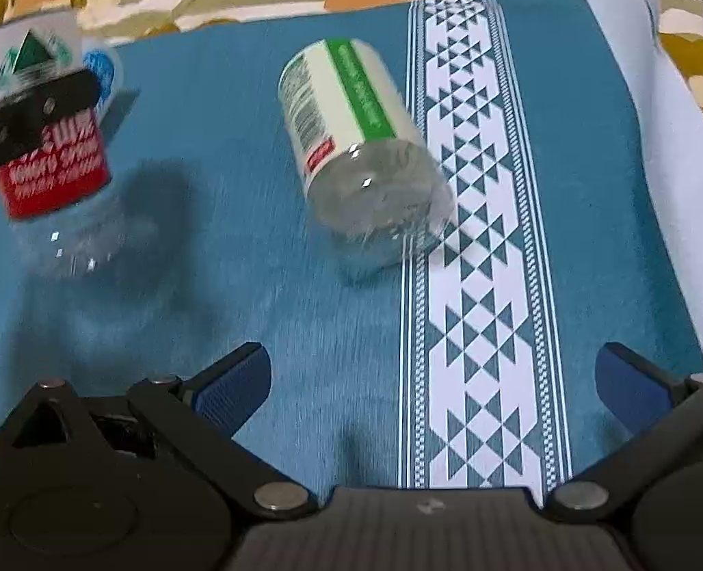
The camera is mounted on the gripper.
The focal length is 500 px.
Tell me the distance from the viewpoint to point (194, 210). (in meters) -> approx. 0.276 meters
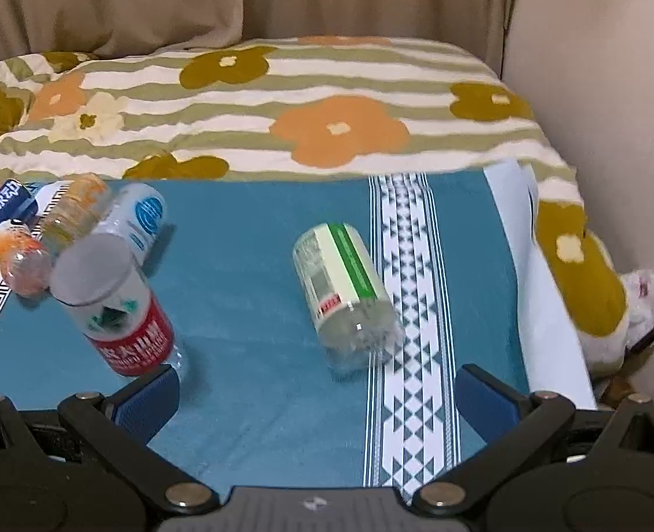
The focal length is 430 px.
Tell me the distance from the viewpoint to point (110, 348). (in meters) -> approx. 0.255 meters
